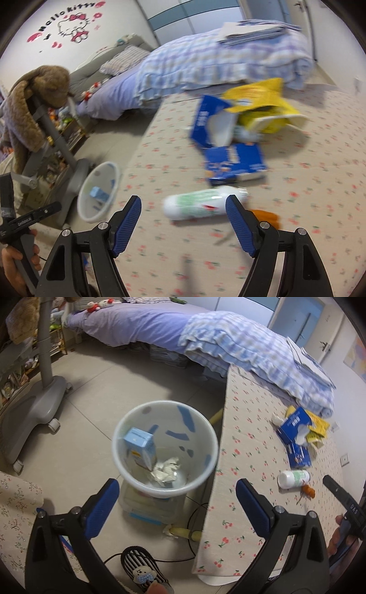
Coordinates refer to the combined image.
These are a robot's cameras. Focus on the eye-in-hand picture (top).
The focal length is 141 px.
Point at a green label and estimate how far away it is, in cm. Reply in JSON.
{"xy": [199, 201], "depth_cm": 17.6}
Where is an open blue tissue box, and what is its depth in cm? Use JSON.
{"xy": [211, 123], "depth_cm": 22.8}
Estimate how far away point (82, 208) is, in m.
0.32
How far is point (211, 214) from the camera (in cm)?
17.3
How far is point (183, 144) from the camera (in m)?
0.30
